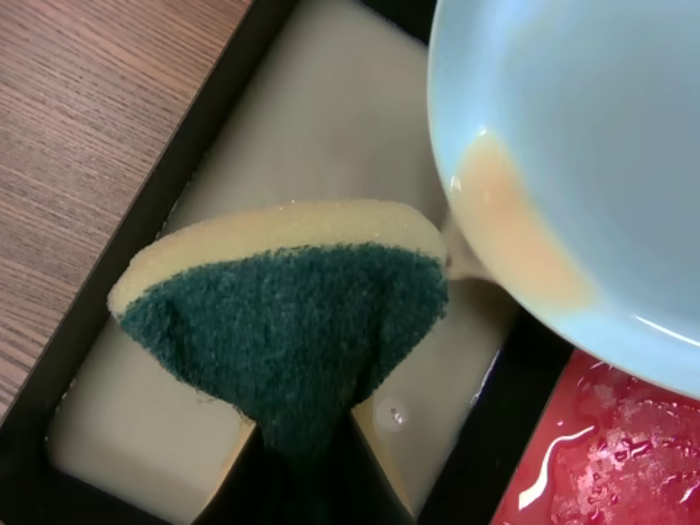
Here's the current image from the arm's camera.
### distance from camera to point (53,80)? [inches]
Approximately 7.8 in.

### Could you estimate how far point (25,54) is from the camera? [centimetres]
Estimated at 19.5 cm.

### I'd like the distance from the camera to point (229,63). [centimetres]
19.4 cm.

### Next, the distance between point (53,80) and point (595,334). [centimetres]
23.6 cm

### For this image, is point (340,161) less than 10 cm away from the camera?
no

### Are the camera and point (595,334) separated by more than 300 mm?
no

